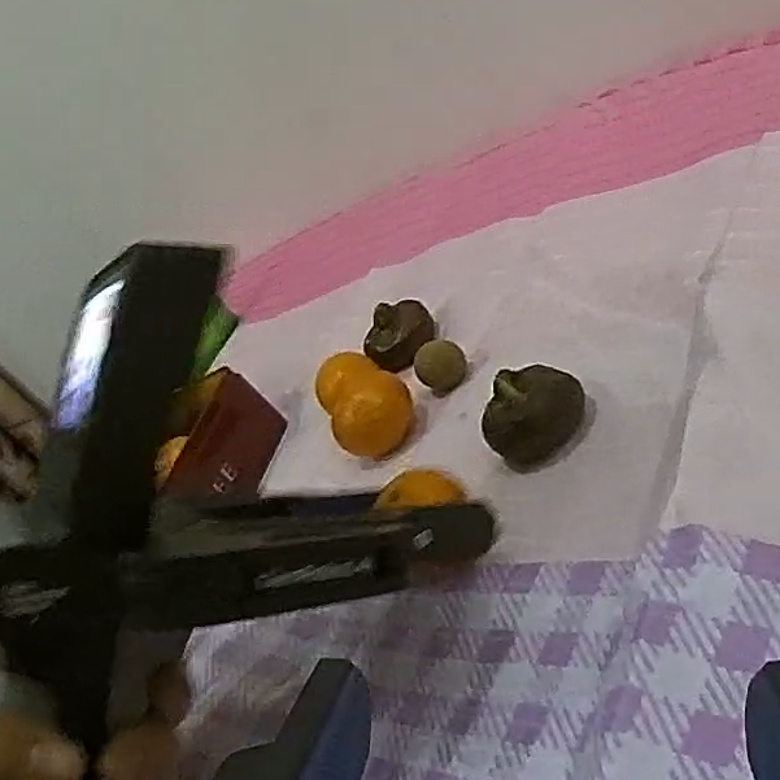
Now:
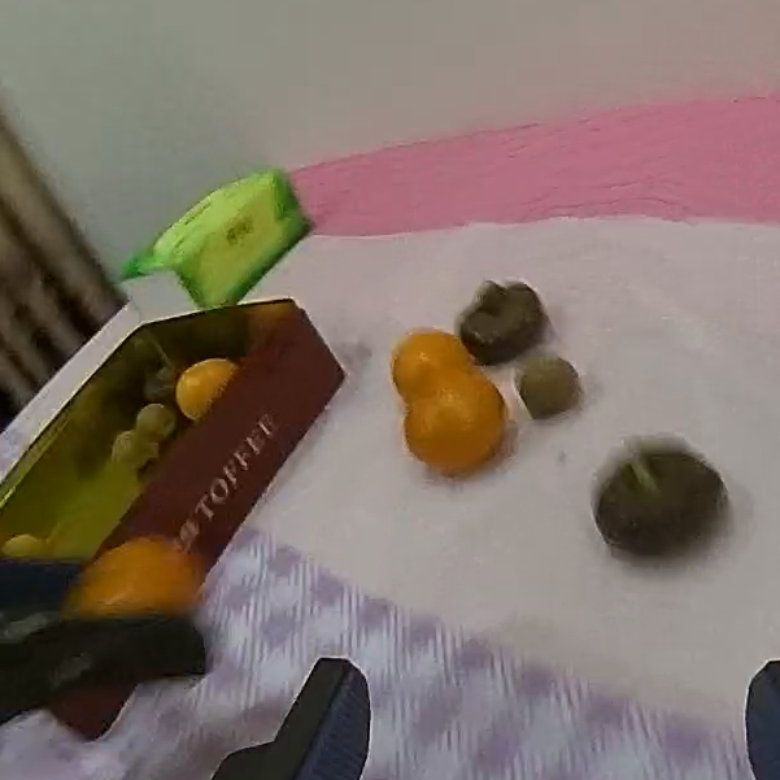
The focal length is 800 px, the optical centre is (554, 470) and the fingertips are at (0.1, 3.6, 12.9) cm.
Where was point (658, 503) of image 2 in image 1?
[527, 405]
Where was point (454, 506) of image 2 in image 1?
[382, 477]
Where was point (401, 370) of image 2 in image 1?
[323, 391]
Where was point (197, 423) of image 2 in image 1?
[163, 491]
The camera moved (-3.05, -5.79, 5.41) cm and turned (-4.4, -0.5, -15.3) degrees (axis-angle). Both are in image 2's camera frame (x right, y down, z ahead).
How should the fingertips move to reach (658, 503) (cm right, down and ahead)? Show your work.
Match in image 1: (527, 405)
Lens distortion: small
Without the rotation = (527, 405) rotated by (4.4, 0.5, 15.3) degrees = (560, 339)
Shift in y = 339 - 503 = -164 px
Pixels from centre = 339 - 470 = -131 px
Depth = (focal length * move down - pixels from centre * move ahead) / shift = (800 * (-5.79) - (-131) * 5.41) / (-164) = (-4632 - (-708.71)) / (-164) = -3923.29 / (-164) = 23.9 cm
Right of the camera = (x - centre x) * depth / focal length = (658 - 554) * 23.9 / 800 = 3.1 cm
Down from the camera = (y - centre y) * depth / focal length = (503 - 470) * 23.9 / 800 = 1.0 cm
From the fingertips = (right, down, depth) - fingertips = (3.1, 1.0, 23.9) - (0.1, 3.6, 12.9) = (3.0, -2.6, 11.0) cm
If I closed now, would that point be between the fingertips? no
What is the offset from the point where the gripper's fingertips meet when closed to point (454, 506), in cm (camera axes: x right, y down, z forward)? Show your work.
Match in image 1: (382, 477)
Lens distortion: small
Without the rotation = (382, 477) rotated by (4.4, 0.5, 15.3) degrees = (401, 371)
Shift in y = 371 - 506 = -135 px
Pixels from centre = 371 - 470 = -99 px
Depth = (focal length * move down - pixels from centre * move ahead) / shift = (800 * (-5.79) - (-99) * 5.41) / (-135) = (-4632 - (-535.59)) / (-135) = -4096.41 / (-135) = 30.3 cm
Right of the camera = (x - centre x) * depth / focal length = (454 - 554) * 30.3 / 800 = -3.8 cm
Down from the camera = (y - centre y) * depth / focal length = (506 - 470) * 30.3 / 800 = 1.4 cm
From the fingertips = (right, down, depth) - fingertips = (-3.8, 1.4, 30.3) - (0.1, 3.6, 12.9) = (-3.9, -2.2, 17.4) cm
If I closed now, would that point be between the fingertips? no
